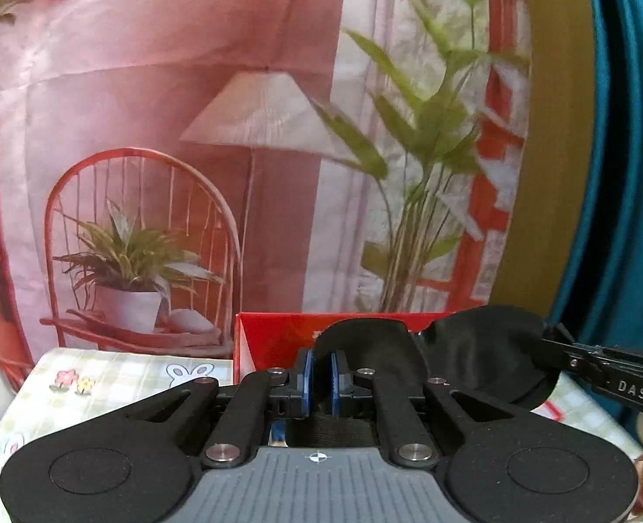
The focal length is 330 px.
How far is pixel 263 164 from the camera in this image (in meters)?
0.493

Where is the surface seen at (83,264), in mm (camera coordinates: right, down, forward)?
(-468, 2, 507)

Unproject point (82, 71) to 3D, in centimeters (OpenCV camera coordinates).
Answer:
(-42.9, -35.0, 38.3)

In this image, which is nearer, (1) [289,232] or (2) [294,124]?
(2) [294,124]

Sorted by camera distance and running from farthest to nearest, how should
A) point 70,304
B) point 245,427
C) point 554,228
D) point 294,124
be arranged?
point 554,228 → point 70,304 → point 294,124 → point 245,427

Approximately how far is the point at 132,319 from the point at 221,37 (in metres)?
0.531

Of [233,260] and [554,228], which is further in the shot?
[554,228]

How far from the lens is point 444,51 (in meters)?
0.447

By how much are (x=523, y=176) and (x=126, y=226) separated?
764mm

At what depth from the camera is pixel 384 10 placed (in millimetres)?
414

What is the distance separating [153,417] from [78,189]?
59.1 cm

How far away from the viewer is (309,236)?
0.545m

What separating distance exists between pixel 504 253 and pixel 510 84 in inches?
13.81

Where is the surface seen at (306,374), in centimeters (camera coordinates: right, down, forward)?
(-0.5, 3.9, 10.6)

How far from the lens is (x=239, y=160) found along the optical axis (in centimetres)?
48.7

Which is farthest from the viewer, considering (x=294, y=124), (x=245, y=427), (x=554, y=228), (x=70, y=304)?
(x=554, y=228)

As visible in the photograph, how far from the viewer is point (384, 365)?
0.153 meters

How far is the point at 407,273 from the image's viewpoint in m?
0.586

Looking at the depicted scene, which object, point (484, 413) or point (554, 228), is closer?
point (484, 413)

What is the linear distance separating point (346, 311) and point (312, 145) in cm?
30.7

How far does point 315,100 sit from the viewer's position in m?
0.465

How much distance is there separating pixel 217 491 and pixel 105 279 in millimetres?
621

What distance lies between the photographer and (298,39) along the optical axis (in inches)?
16.72
